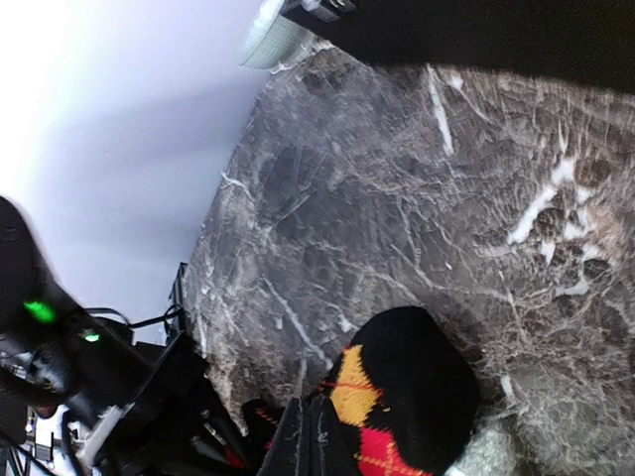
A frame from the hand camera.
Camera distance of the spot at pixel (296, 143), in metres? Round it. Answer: 0.29 m
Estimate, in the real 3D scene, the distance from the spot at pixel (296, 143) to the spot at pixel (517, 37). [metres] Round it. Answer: 0.22 m
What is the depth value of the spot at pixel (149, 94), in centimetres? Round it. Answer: 44 cm
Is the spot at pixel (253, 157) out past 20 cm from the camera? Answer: yes
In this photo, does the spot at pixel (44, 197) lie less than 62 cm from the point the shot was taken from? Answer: yes
